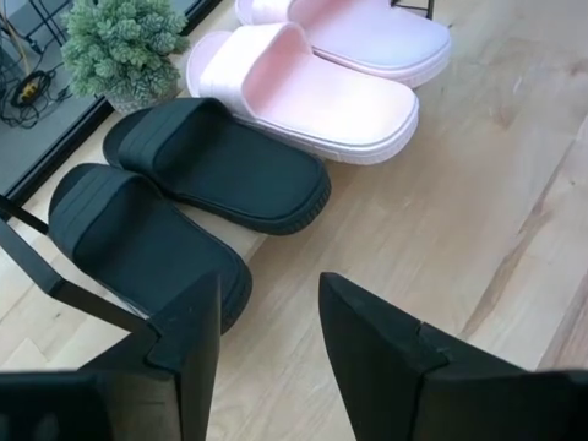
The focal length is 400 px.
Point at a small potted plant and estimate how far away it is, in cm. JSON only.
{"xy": [124, 31], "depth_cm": 40.6}
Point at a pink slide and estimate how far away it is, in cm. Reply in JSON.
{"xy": [341, 112], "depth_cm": 32.4}
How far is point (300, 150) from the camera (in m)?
0.315
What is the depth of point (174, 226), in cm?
32.3
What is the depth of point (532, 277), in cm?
29.2
